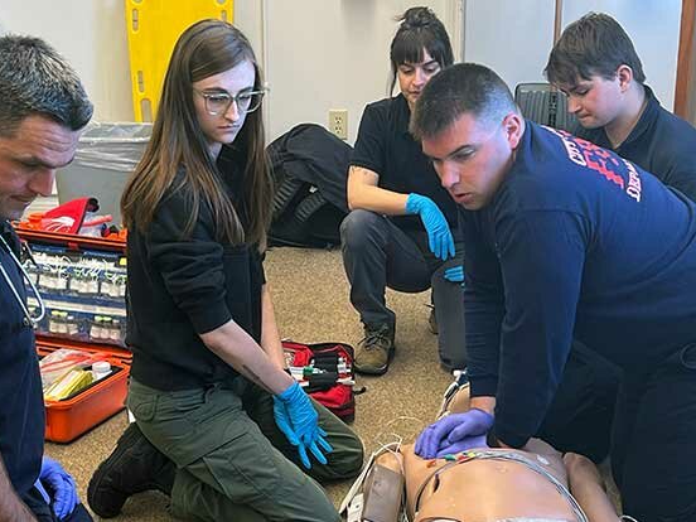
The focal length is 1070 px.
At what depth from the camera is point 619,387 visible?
2.20 m

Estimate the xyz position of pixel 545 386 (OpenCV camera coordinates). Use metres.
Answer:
(0.33, 0.21, 1.81)

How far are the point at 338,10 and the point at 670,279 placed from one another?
2658 millimetres

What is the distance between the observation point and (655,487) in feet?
6.62

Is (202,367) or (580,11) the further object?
(580,11)

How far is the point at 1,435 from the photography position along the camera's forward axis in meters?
1.45

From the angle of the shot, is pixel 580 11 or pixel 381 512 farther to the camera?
pixel 580 11

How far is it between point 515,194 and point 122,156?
101 inches

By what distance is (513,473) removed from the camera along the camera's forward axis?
5.86ft

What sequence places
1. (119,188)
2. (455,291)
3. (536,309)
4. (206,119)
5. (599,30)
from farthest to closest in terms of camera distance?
(119,188) > (455,291) > (599,30) > (206,119) > (536,309)

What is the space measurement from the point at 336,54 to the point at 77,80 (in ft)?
9.92

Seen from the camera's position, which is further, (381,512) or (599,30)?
(599,30)

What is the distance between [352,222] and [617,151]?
2.54ft

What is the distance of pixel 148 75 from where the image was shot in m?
4.29

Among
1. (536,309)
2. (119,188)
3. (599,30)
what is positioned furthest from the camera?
(119,188)

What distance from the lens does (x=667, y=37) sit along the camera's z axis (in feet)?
13.3

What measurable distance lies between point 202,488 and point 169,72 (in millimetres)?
823

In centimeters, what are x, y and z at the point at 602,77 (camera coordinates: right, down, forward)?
(58, -42, 246)

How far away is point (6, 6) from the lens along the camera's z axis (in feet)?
14.0

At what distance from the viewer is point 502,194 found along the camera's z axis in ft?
5.70

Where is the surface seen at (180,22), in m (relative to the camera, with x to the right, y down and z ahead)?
(-0.66, -0.94, 4.22)

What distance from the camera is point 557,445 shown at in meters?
2.25

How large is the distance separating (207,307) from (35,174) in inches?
27.2
